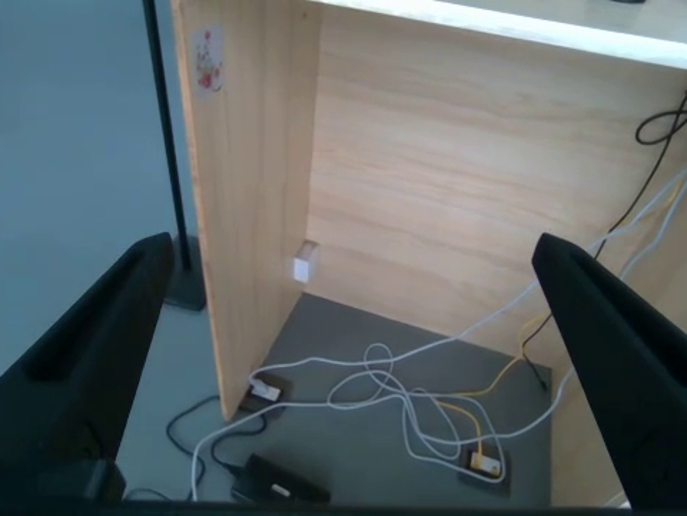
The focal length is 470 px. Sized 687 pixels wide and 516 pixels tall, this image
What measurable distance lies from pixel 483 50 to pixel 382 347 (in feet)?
2.54

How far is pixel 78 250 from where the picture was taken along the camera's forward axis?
1.52 metres

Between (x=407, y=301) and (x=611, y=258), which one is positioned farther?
(x=407, y=301)

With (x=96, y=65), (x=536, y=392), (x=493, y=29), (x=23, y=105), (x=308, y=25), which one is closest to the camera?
(x=493, y=29)

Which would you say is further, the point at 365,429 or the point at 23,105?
the point at 23,105

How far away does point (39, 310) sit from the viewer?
4.399 ft

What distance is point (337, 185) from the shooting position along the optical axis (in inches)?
45.91

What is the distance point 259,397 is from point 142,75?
1810 millimetres

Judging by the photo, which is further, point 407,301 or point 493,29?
point 407,301

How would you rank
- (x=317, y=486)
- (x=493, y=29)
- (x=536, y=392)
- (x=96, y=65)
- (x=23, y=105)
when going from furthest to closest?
(x=96, y=65) > (x=23, y=105) > (x=536, y=392) > (x=317, y=486) > (x=493, y=29)

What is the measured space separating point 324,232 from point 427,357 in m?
0.44

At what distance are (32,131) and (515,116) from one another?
6.380ft

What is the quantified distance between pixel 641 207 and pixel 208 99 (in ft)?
2.78

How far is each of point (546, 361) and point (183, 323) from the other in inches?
39.23

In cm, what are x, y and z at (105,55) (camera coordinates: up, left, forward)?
(103.8, 121.9, 238.8)

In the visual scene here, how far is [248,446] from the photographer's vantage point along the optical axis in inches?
43.15

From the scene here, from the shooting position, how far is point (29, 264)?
1.46m

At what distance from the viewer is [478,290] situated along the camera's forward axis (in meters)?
1.24

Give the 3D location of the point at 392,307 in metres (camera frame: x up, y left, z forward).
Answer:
(-0.142, -0.142, 1.370)

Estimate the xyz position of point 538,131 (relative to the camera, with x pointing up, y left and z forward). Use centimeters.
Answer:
(24.9, -38.4, 95.1)

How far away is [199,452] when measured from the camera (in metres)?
1.08

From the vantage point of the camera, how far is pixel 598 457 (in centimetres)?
94.0

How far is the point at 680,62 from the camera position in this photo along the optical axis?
0.39 meters
